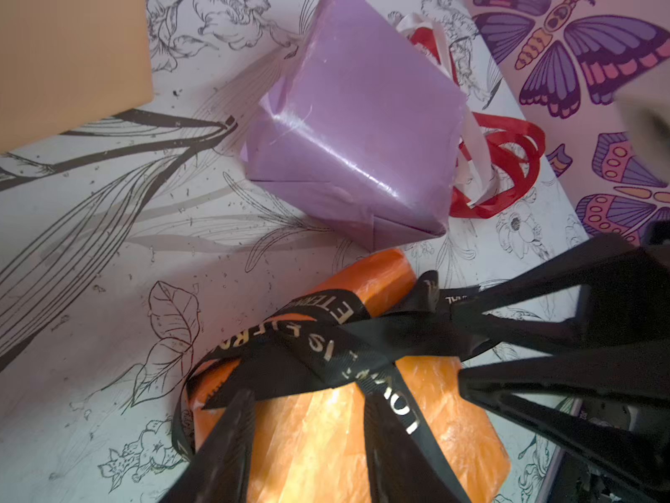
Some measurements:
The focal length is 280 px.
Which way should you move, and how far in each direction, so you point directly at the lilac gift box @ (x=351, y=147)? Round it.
2 cm to the right and 6 cm up
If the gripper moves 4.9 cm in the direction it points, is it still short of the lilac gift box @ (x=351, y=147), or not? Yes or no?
yes
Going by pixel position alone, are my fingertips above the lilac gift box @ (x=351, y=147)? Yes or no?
no
